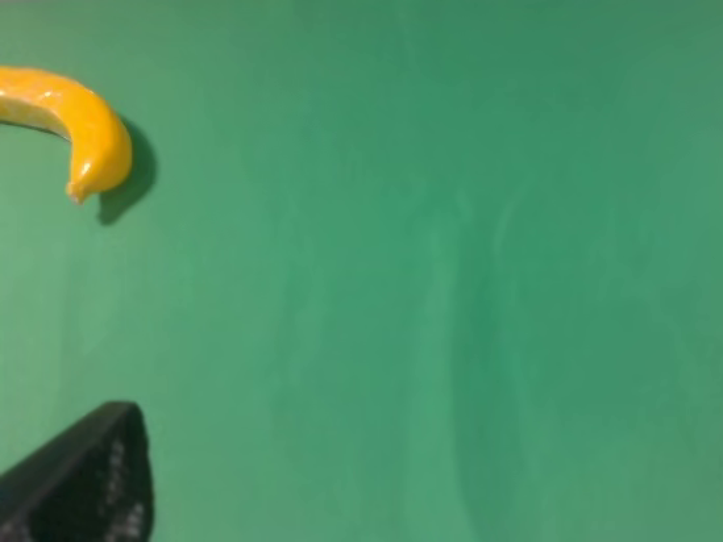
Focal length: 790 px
The separation between the fingertips and the banana near (71, 134) measures 42 centimetres.
